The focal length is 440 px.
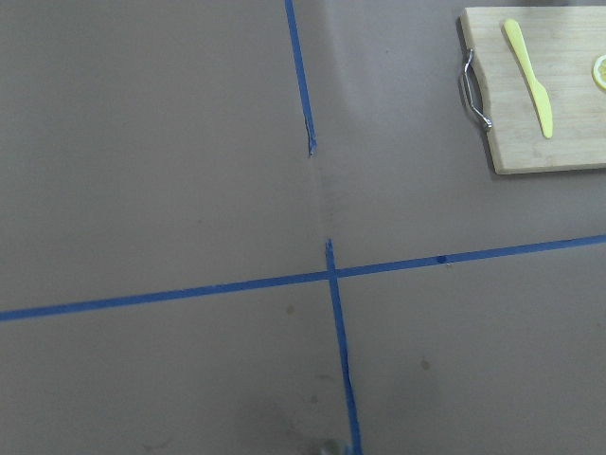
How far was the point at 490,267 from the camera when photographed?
529 mm

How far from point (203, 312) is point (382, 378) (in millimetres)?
208

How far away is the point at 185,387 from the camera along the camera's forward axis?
0.456m

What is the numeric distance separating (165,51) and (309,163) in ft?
0.744

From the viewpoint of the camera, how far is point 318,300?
0.494 m

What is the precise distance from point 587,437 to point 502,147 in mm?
349

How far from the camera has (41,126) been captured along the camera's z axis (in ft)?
1.650

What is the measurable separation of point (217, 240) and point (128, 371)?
16.3 cm

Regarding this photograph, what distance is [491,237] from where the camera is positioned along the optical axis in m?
0.539

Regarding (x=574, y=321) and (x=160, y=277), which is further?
(x=574, y=321)

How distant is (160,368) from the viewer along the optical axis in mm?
457

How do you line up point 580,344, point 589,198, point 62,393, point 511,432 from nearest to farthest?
point 62,393, point 511,432, point 580,344, point 589,198

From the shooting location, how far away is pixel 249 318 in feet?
1.576

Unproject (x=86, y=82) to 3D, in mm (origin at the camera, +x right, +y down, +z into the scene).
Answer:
(-258, -175, 522)

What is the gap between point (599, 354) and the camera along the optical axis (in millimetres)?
519

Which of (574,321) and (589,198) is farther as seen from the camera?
(589,198)

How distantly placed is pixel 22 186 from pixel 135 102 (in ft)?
0.513

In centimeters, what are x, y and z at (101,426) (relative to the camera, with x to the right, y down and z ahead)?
(-20.1, 19.5, 43.8)

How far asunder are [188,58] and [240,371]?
14.92 inches

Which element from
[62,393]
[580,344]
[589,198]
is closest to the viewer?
[62,393]

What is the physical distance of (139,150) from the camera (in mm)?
511

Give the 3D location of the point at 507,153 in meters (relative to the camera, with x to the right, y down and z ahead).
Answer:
(0.254, -0.096, 0.547)

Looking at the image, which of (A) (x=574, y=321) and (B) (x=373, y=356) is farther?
(A) (x=574, y=321)
